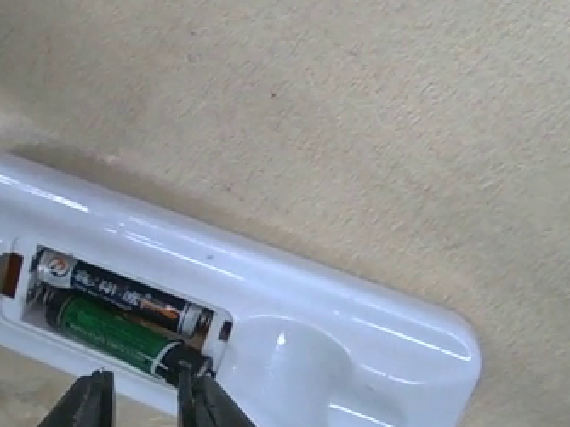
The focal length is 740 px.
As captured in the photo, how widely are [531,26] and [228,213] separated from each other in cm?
7.8

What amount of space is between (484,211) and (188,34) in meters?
0.08

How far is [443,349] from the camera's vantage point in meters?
0.17

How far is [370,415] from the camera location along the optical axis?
170 millimetres

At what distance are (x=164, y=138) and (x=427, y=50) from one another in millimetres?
64

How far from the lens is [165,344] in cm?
16.7

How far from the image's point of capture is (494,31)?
16.8cm

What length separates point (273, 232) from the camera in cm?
18.5

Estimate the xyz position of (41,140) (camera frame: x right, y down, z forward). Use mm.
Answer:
(-63, -19, 186)

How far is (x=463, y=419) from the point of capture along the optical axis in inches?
7.47

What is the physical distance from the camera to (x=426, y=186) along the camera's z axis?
178 mm

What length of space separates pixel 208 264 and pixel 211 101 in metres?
0.04

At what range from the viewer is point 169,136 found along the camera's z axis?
0.597 feet

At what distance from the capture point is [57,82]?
182 mm

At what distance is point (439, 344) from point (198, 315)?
0.177ft

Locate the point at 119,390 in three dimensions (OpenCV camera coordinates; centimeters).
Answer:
(-4.2, 4.5, 18.2)

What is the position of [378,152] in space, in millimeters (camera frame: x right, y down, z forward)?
(21, -14, 177)

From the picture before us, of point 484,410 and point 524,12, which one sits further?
point 484,410

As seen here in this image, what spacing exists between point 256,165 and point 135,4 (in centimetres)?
4.8
